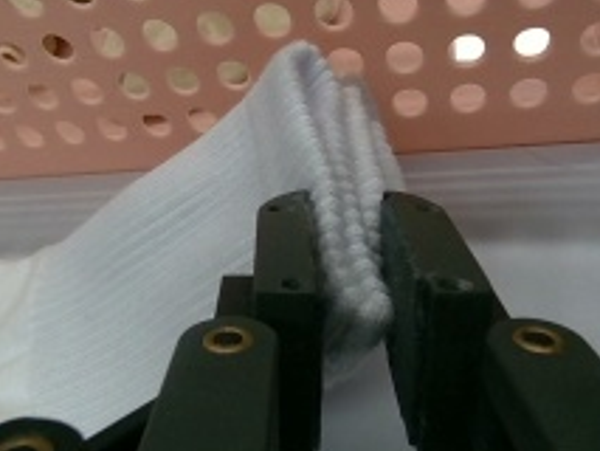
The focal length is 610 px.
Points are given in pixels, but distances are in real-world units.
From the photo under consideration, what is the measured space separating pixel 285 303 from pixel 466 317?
2.2 cm

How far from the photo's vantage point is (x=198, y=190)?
0.441ft

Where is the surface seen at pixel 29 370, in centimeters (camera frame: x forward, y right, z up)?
(15.6, -6.9, -3.7)

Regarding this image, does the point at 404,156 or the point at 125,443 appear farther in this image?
the point at 404,156

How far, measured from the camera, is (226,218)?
5.12 inches

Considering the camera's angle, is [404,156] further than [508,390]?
Yes

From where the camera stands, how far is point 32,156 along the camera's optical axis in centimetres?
20.5

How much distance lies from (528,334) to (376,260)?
31 mm

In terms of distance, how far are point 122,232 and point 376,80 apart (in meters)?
0.075

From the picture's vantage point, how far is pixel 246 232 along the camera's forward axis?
12.7cm

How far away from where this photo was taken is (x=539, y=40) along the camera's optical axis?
147mm

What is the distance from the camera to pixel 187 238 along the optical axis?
0.135 meters

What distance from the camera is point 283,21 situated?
0.147m

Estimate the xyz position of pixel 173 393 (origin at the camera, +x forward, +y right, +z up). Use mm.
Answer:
(62, -13, -17)

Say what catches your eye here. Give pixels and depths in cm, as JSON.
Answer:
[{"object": "pink basket", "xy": [128, 57], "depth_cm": 16.2}]

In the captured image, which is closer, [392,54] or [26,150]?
[392,54]

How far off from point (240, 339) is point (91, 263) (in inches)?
3.73

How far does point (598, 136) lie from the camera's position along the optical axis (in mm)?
168
